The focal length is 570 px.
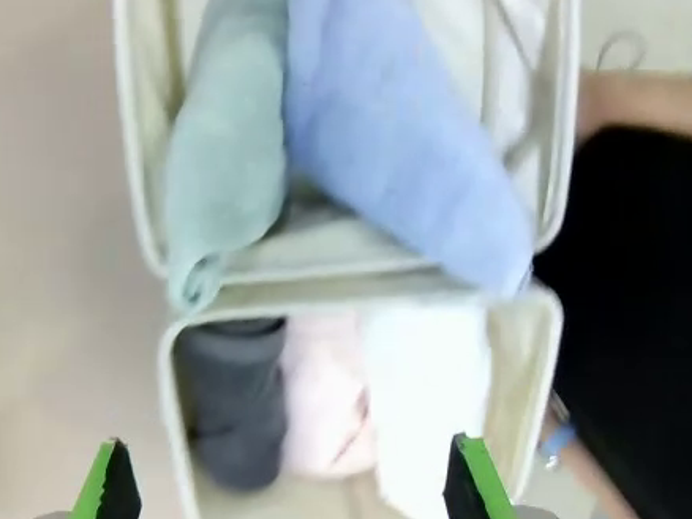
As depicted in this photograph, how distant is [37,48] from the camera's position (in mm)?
382

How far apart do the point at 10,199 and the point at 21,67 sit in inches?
4.37

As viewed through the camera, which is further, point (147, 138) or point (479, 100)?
point (479, 100)

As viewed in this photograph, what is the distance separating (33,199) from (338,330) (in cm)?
27.0

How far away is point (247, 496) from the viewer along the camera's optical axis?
46.6 cm

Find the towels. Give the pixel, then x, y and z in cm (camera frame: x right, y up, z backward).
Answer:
(398, 100), at (3.3, 9.6, -33.6)

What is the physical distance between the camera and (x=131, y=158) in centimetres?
30.1

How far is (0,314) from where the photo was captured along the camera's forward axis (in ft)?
1.48

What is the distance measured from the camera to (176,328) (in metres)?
0.35

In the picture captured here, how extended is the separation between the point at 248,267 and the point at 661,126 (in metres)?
0.38

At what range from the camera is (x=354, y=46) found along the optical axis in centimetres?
33.6

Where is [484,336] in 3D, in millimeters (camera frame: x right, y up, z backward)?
(98, -53, -395)

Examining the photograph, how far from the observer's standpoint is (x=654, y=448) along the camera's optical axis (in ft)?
1.37

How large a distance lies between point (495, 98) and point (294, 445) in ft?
1.09

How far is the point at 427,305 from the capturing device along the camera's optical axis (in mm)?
368

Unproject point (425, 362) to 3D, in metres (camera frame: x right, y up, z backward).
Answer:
(0.056, -0.070, -0.390)

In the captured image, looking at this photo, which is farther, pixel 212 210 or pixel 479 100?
pixel 479 100

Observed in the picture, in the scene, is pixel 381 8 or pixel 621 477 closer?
pixel 381 8
